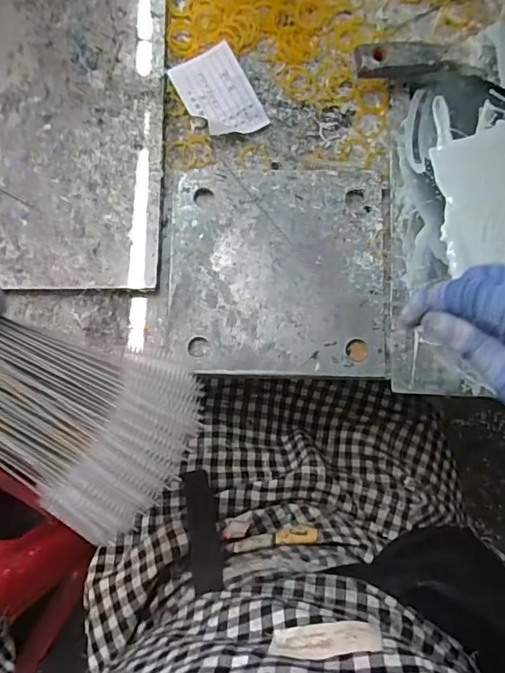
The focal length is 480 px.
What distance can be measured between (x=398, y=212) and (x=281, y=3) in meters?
0.237

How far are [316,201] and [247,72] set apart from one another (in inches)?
5.75

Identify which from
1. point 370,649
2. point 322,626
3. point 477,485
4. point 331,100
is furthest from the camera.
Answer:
point 477,485

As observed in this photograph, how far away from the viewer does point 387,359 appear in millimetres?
430

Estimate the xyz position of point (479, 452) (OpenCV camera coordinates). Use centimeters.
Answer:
(51.5, 26.3, 109.8)

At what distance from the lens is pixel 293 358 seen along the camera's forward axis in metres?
0.431

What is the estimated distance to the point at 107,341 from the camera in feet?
1.444

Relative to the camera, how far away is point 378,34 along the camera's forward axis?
1.544ft

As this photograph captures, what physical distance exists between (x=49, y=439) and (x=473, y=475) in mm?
1065

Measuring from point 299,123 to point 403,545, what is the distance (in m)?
0.414

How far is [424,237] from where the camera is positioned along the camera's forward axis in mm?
442

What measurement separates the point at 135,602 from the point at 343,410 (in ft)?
0.963

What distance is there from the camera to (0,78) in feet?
1.496

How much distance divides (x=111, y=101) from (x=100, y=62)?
1.62 inches

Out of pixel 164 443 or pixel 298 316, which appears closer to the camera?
pixel 164 443

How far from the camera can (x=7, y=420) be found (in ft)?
0.849

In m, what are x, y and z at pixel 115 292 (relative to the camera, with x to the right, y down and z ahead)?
(-0.126, -0.041, 0.444)

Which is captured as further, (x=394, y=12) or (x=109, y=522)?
(x=394, y=12)

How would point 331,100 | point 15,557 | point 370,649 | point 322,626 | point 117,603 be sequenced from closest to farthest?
point 370,649 → point 322,626 → point 117,603 → point 331,100 → point 15,557

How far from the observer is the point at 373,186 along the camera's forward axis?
449 millimetres

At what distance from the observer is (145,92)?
0.454 meters

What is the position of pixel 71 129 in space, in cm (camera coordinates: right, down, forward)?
(-16.8, -19.3, 45.0)
